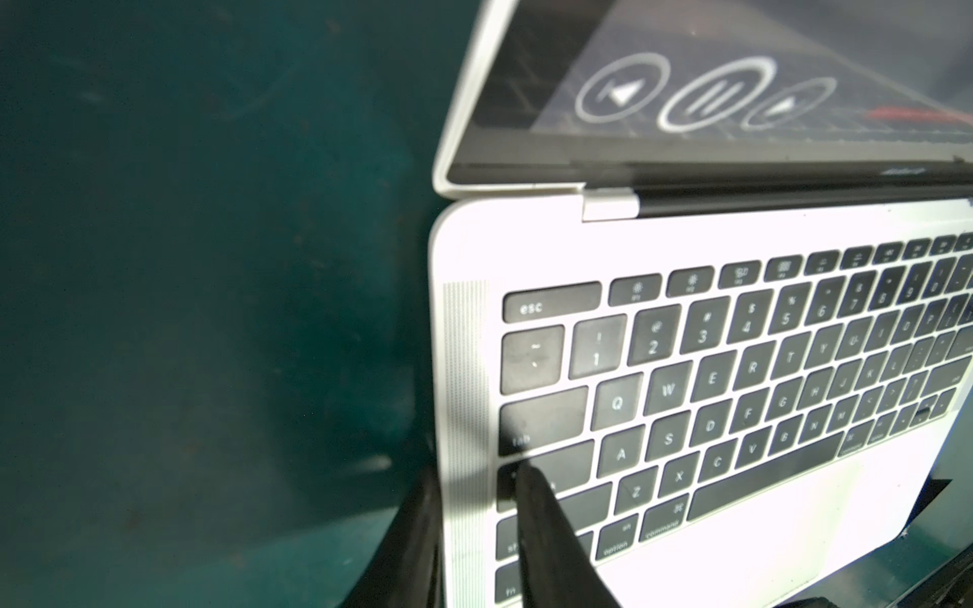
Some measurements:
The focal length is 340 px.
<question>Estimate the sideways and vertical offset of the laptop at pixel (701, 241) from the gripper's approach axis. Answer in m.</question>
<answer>0.057 metres right, 0.059 metres up</answer>
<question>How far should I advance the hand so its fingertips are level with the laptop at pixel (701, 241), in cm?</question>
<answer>2.3 centimetres</answer>
